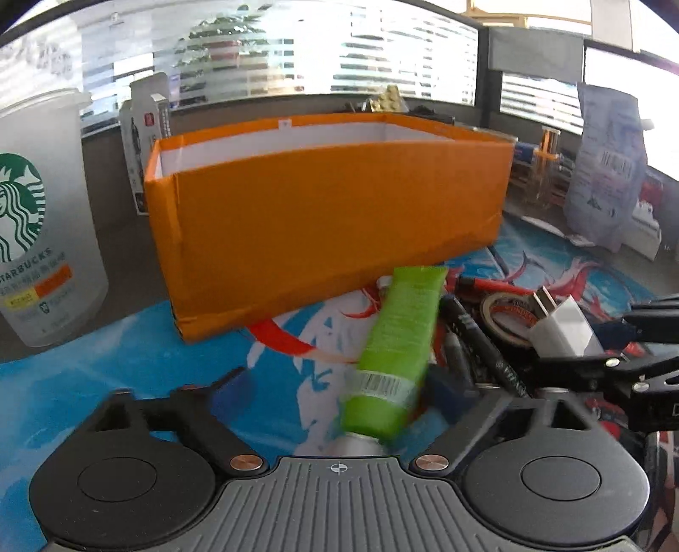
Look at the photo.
**How far is the worktop mat at 127,361 from me, looking through this camera (cm)? No need to be exact.**
Roughly 16 cm from the viewpoint.

**Identify whichever of the green tube at 396,348 and the orange box at 330,212 lies farther from the camera.**
The orange box is the more distant one.

**Can you tell how far pixel 258,181 is from the camera (cm)? No need to be exact.**
I'd say 15 cm.

**As seen in the photo, which lies farther from the camera: pixel 171,267 or pixel 324,49?**
Pixel 324,49.

**Under 9.1 cm from the camera, pixel 484,314? (yes/no)**
no

**Distance of pixel 564,180 from camera < 20 cm? (yes/no)**
no

